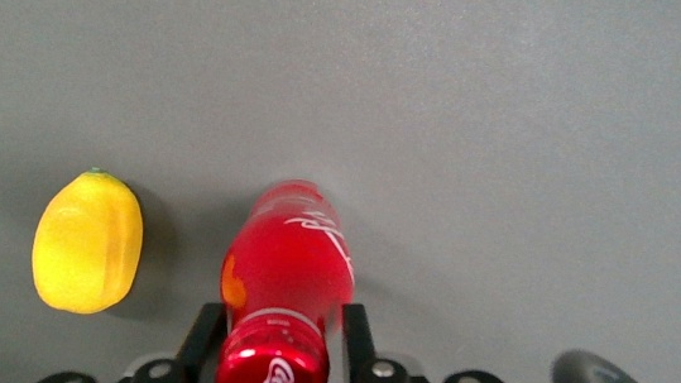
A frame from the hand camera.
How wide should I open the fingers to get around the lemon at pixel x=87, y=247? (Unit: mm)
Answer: 52 millimetres.
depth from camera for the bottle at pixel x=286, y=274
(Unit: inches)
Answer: 5.8 inches.
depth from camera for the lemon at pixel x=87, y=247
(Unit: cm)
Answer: 24.4 centimetres.
